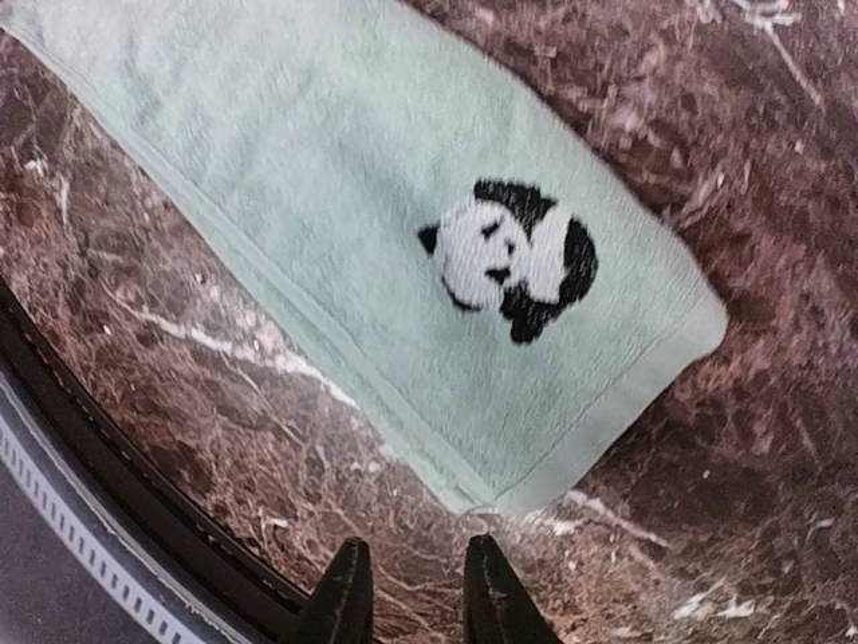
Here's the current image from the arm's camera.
What's the lateral misalignment of the towel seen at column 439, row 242 relative to the jaws (inches)?
0.3in to the right
In this camera frame, is the towel above or below where the gripper is pointing, i.e. should it move up or down?
A: up
B: down
A: up
Determine if the end effector, advanced 1.5in along its pointing direction, would still be short of the towel.
A: No
B: Yes
B: Yes
